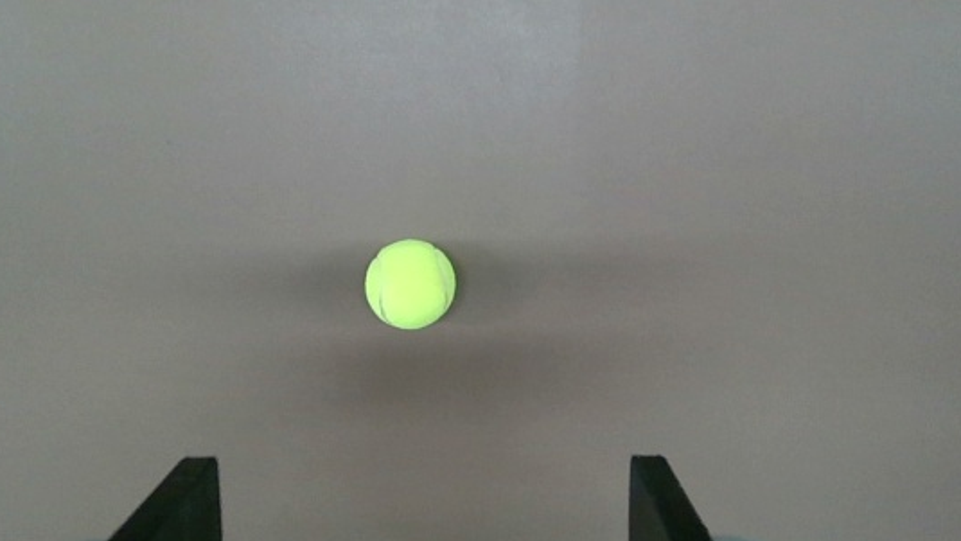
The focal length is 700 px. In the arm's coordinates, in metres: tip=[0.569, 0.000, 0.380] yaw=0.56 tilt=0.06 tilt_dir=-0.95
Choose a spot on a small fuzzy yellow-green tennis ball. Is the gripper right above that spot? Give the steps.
Small fuzzy yellow-green tennis ball: at (412, 281)
Spot straight below the gripper: (455, 218)
Gap right in the picture: about -0.029 m
Gap up in the picture: about -0.034 m
Picture right, in the arm's axes = (cos(yaw), sin(yaw)) = (cos(0.56), sin(0.56)) = (0.847, 0.531)
Picture up, in the arm's axes = (-sin(yaw), cos(yaw)) = (-0.531, 0.847)
Move = gap right * picture right + gap up * picture up = -0.029 * (0.847, 0.531) + (-0.034) * (-0.531, 0.847) = (-0.007, -0.044) m
Goal = tip + move = (0.569, 0.000) + (-0.007, -0.044) = (0.562, -0.044) m
Length of the move = sqrt((-0.007)^2 + (-0.044)^2) = 0.045 m
Lined up (within 0.02 m)? 0.045 >= 0.02, so no
